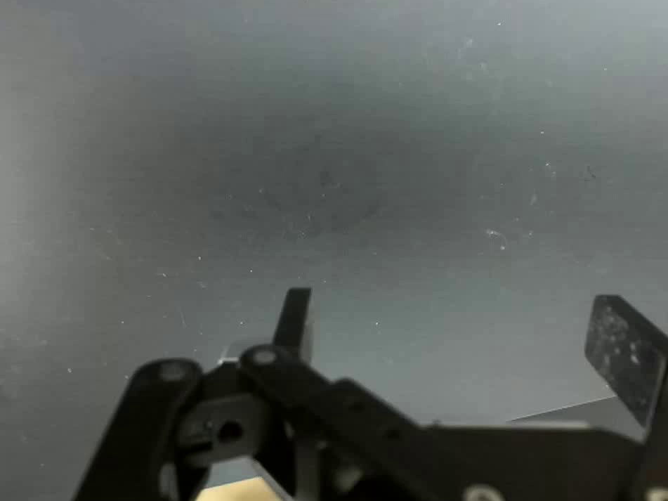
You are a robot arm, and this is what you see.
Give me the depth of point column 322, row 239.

around 564 millimeters

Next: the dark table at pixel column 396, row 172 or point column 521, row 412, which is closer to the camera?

the dark table at pixel column 396, row 172

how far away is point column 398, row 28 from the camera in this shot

around 462 millimeters

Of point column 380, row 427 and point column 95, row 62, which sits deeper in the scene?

point column 95, row 62

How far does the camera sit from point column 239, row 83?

around 483 millimeters

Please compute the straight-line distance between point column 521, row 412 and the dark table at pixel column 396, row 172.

around 404 millimeters

